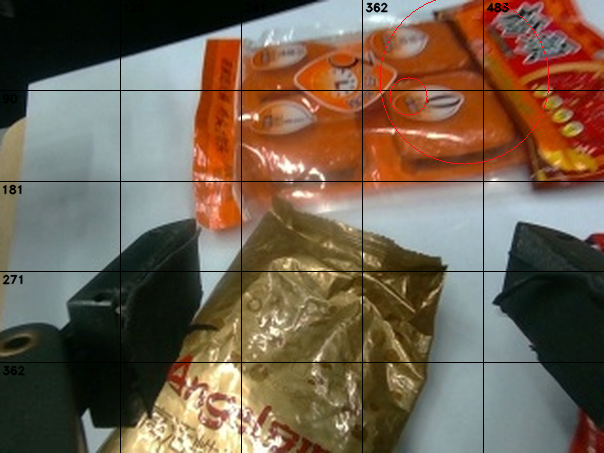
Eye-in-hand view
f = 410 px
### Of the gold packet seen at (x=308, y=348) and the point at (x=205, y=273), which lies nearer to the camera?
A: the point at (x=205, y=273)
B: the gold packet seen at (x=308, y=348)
B

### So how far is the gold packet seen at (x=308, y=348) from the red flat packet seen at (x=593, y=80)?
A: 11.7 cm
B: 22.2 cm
B

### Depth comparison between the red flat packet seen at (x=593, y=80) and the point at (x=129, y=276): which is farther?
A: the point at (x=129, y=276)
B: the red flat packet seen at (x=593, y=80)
B

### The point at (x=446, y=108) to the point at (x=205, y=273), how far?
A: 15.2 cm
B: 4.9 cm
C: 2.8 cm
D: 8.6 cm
A

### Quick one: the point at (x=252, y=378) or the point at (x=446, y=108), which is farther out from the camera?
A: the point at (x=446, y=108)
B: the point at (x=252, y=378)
A

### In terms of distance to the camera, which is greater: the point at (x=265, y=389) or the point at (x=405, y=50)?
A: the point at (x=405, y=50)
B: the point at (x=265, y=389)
A

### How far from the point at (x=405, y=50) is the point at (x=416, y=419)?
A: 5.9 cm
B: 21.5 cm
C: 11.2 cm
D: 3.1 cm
B

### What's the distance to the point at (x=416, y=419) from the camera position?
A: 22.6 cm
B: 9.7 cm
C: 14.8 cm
C

